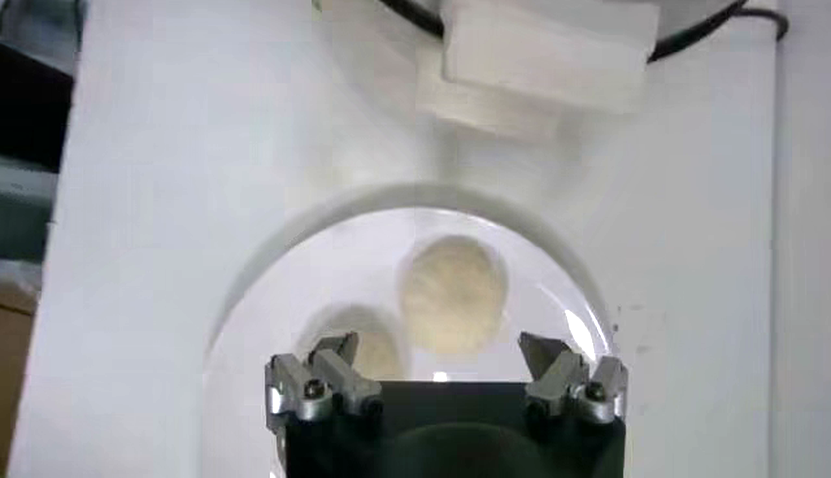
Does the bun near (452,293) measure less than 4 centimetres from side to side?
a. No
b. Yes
a
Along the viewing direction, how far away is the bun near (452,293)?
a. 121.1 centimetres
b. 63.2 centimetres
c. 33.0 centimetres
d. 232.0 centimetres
c
